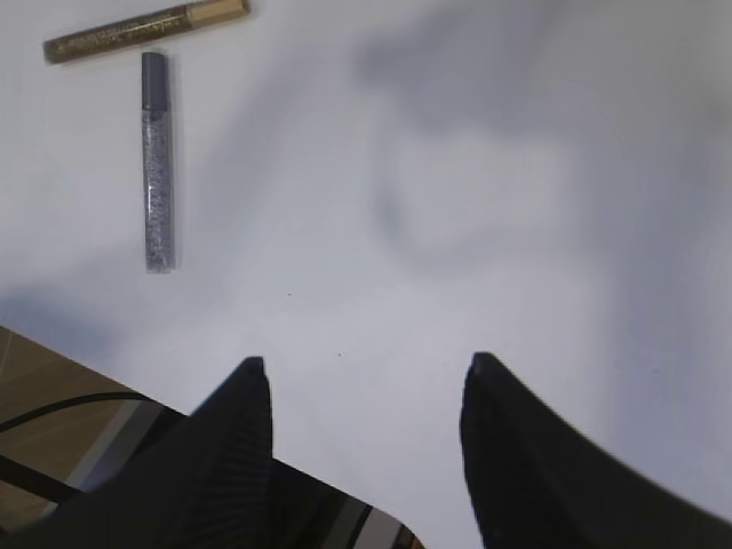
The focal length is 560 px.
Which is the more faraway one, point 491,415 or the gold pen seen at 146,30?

The gold pen seen at 146,30.

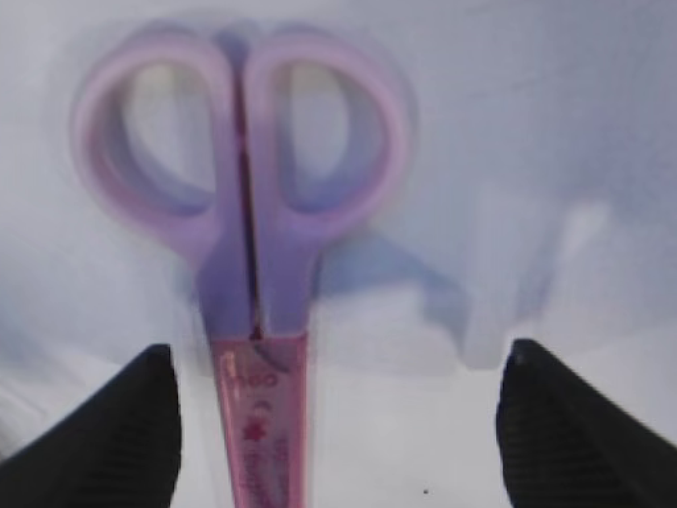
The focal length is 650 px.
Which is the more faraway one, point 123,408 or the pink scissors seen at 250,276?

The pink scissors seen at 250,276.

